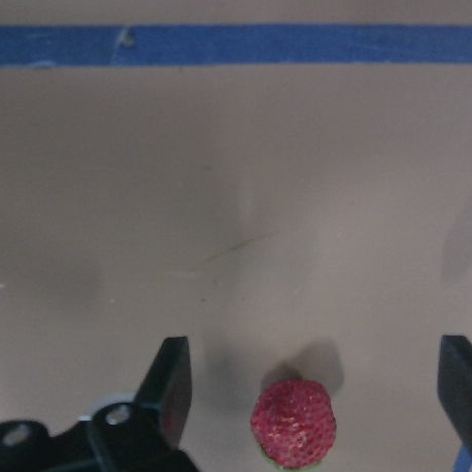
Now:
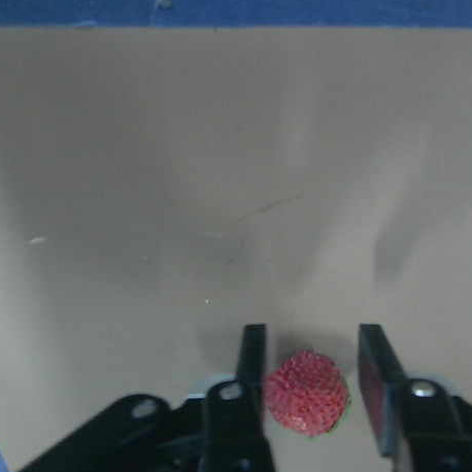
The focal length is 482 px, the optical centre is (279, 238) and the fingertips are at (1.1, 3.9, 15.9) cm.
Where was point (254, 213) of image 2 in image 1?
[226, 252]
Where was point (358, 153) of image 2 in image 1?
[333, 189]
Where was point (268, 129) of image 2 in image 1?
[238, 167]
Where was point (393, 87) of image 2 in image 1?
[367, 122]
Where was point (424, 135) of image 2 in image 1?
[399, 170]
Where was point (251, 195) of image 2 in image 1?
[223, 234]
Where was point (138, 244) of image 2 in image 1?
[105, 287]
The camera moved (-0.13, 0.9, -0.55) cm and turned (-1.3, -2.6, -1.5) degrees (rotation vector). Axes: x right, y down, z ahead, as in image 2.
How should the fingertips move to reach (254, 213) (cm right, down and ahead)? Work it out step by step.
Same point in image 1: (226, 252)
Lens distortion: small
Without the rotation = (226, 252) rotated by (1.3, 2.6, 1.5) degrees = (248, 240)
Disparity in y = 240 - 213 = 27 px
Pixels from centre = 240 - 238 = 2 px
Depth = (focal length × move down - pixels from centre × move ahead) / disparity = (482 × 0.9 - 2 × (-0.55)) / 27 = (433.8 - (-1.1)) / 27 = 434.9 / 27 = 16.1 cm
Right of the camera = (x - centre x) × depth / focal length = (254 - 279) × 16.1 / 482 = -0.8 cm
Down from the camera = (y - centre y) × depth / focal length = (213 - 238) × 16.1 / 482 = -0.8 cm
From the fingertips = (right, down, depth) - fingertips = (-0.8, -0.8, 16.1) - (1.1, 3.9, 15.9) = (-1.9, -4.7, 0.2) cm
If I closed now, would that point be between the fingertips? no
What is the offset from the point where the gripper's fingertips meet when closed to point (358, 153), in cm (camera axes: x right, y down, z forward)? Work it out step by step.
Same point in image 1: (333, 189)
Lens distortion: small
Without the rotation = (333, 189) rotated by (1.3, 2.6, 1.5) degrees = (357, 179)
Disparity in y = 179 - 153 = 26 px
Pixels from centre = 179 - 238 = -59 px
Depth = (focal length × move down - pixels from centre × move ahead) / disparity = (482 × 0.9 - (-59) × (-0.55)) / 26 = (433.8 - 32.45) / 26 = 401.35 / 26 = 15.4 cm
Right of the camera = (x - centre x) × depth / focal length = (358 - 279) × 15.4 / 482 = 2.5 cm
Down from the camera = (y - centre y) × depth / focal length = (153 - 238) × 15.4 / 482 = -2.7 cm
From the fingertips = (right, down, depth) - fingertips = (2.5, -2.7, 15.4) - (1.1, 3.9, 15.9) = (1.4, -6.6, -0.5) cm
If I closed now, would that point be between the fingertips? no
